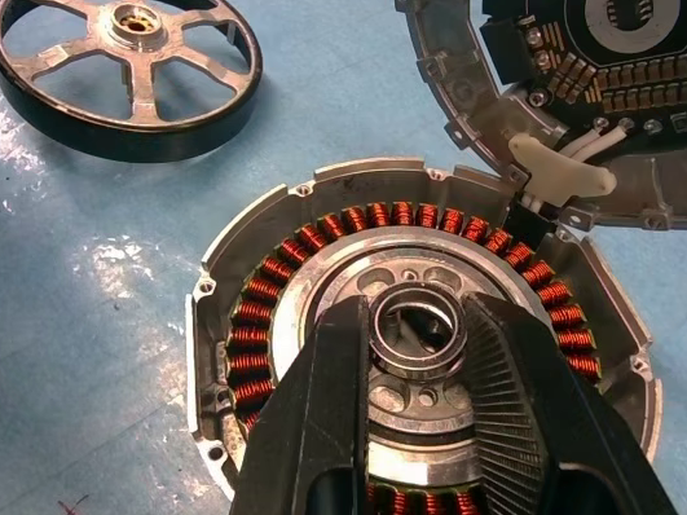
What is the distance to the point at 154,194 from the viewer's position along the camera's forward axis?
0.169 metres

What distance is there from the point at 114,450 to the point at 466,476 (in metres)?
0.083

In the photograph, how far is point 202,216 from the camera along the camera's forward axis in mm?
165

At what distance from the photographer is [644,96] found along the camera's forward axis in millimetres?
96

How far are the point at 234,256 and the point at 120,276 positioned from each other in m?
0.051

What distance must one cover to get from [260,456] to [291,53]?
0.195 meters

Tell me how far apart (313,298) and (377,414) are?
0.100 ft

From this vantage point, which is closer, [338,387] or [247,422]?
[338,387]

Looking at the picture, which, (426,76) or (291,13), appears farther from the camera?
(291,13)

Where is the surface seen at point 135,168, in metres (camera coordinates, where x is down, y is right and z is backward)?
(-0.030, -0.071, -0.176)

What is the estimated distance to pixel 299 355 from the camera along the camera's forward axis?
81 millimetres

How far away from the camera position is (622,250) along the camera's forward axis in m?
0.163

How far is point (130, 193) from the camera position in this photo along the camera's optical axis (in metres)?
0.169

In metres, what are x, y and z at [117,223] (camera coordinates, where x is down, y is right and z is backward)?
(-0.011, -0.071, -0.162)

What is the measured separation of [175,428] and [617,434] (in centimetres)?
10.0

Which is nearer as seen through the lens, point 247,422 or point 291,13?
point 247,422

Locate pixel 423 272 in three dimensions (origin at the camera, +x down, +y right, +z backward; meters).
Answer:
(0.003, 0.018, -0.114)

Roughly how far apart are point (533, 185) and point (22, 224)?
0.151m

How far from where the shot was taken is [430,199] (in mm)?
137

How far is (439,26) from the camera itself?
0.113 m

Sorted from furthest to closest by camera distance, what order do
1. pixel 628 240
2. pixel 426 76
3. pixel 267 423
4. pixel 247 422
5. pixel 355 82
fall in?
pixel 355 82 → pixel 628 240 → pixel 426 76 → pixel 247 422 → pixel 267 423

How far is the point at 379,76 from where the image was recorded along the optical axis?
0.704 feet

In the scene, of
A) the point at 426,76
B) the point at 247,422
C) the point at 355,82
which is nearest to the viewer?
the point at 247,422
